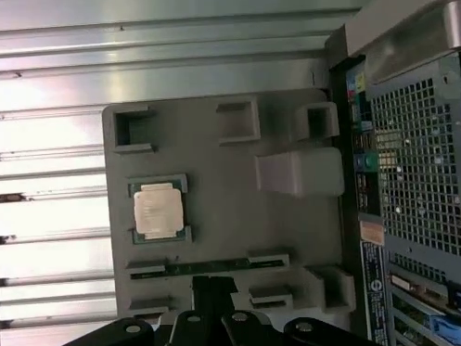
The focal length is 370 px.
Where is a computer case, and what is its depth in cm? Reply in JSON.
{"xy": [421, 156], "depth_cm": 24.3}
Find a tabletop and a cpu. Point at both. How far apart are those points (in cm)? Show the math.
Tabletop: at (171, 17), depth ≈ 35.2 cm
Cpu: at (160, 210), depth ≈ 32.6 cm
Offset in the image plane ≈ 18.1 cm
Depth offset = 35.2 − 32.6 = 2.6 cm
Straight-line distance = √(offset in the image plane² + depth offset²) = √(18.1² + 2.6²) = 18.3 cm
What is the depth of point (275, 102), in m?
0.348
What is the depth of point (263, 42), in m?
0.353
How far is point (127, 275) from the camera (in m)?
0.316
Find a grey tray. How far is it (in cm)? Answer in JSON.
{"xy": [263, 231], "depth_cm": 34.2}
